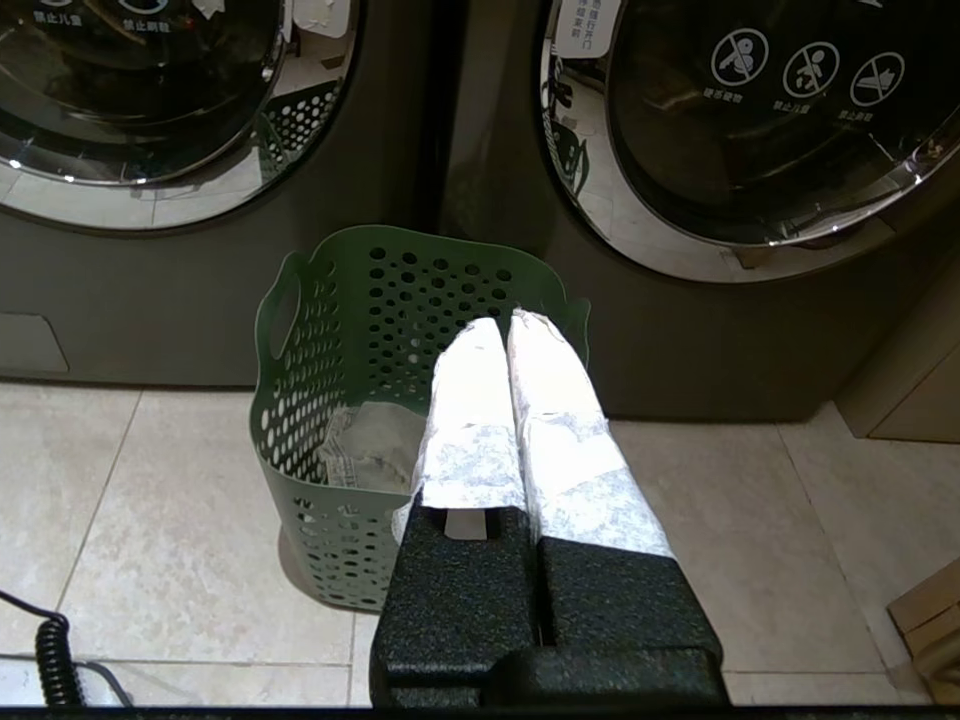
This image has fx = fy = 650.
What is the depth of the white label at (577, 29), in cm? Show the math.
Physical size ≈ 5.5 cm
Edges: (555, 29), (613, 29)
Apparent size = 613 - 555 = 58 px
Distance = focal length × physical size / apparent size = 650 × 5.5 / 58 = 61.6 cm
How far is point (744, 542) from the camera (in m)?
0.946
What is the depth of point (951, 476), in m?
1.092
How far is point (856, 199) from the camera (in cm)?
77.2
